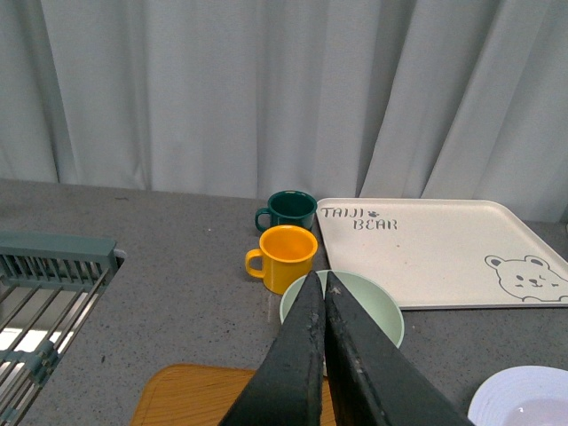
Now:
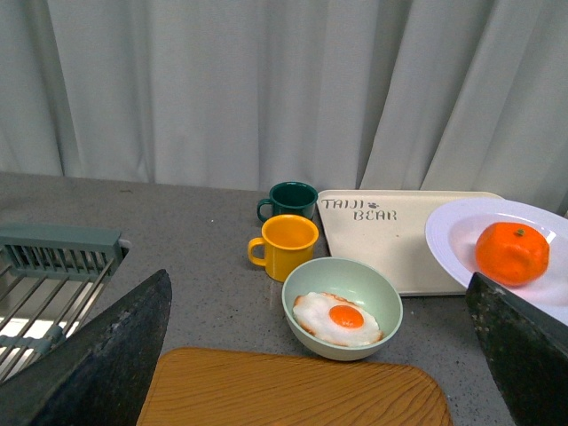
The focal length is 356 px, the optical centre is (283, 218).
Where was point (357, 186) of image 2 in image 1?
[357, 194]
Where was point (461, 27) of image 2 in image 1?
[463, 34]
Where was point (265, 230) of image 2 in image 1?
[263, 241]
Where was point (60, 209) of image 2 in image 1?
[55, 216]
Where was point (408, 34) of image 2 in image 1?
[410, 41]
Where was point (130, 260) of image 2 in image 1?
[124, 271]
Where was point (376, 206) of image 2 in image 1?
[376, 215]
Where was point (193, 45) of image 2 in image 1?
[191, 51]
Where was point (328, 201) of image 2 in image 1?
[328, 209]
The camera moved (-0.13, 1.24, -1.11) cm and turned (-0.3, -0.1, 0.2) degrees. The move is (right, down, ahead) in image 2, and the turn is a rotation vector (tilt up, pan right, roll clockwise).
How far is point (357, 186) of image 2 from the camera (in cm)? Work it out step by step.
In image 1: (357, 194)
Lens distortion: small
Corrected for the turn = (357, 194) rotated by (0.3, 0.1, -0.2) degrees = (358, 192)
Disparity in y = 192 − 186 = 6 px, too small to triangulate
Depth ≈ 70.5 cm
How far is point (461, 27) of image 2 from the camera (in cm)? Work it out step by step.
In image 1: (463, 34)
Lens distortion: small
Corrected for the turn = (463, 34) rotated by (0.3, 0.1, -0.2) degrees = (464, 31)
Disparity in y = 31 − 27 = 4 px, too small to triangulate
Depth ≈ 54.8 cm
